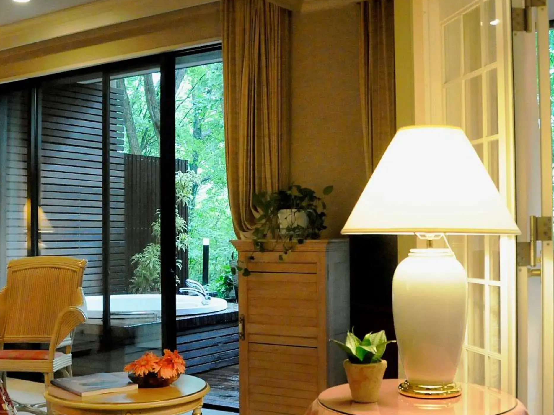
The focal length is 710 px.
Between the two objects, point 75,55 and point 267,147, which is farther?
point 75,55

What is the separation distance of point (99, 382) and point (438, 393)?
1342mm

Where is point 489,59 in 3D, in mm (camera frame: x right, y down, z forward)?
(711, -495, 2395)

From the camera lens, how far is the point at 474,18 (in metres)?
2.52

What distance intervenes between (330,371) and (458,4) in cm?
193

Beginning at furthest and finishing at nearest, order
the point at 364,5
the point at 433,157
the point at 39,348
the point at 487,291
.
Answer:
the point at 39,348, the point at 364,5, the point at 487,291, the point at 433,157

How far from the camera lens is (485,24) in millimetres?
2437

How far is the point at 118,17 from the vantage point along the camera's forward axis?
15.9ft

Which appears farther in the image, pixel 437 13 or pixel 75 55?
pixel 75 55

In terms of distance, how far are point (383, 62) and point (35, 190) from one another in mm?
3185

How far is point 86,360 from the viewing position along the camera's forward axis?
5.31 meters

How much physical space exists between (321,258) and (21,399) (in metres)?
2.57

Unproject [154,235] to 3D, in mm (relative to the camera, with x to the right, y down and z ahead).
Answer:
(-870, 199, 5011)

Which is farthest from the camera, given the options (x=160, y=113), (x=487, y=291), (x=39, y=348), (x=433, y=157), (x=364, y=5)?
(x=39, y=348)

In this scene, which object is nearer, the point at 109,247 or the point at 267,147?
the point at 267,147

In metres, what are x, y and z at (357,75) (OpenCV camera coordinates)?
(0.47, -0.78, 4.18)

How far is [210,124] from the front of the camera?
17.7 ft

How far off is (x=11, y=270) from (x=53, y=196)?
1.28 meters

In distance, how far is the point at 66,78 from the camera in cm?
556

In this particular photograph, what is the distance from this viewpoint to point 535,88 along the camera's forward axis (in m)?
2.36

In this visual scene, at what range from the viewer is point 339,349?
12.4 feet

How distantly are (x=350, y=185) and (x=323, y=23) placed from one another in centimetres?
100

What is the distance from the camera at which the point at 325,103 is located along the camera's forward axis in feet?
14.1
